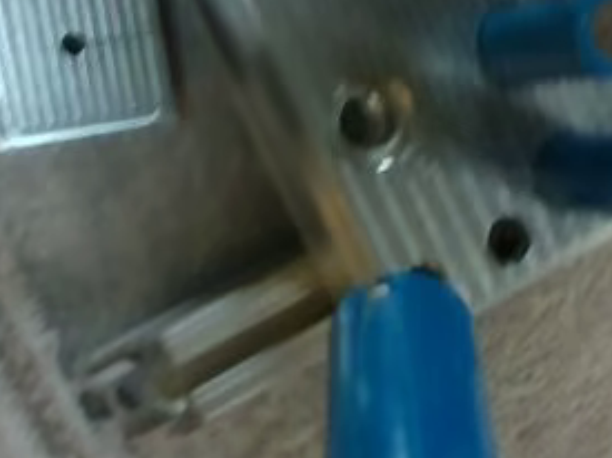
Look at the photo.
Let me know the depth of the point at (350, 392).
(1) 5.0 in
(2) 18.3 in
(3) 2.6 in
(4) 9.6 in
(1) 5.0 in

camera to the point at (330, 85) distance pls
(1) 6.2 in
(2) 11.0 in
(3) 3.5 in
(2) 11.0 in

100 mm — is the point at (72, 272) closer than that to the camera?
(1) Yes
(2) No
(2) No

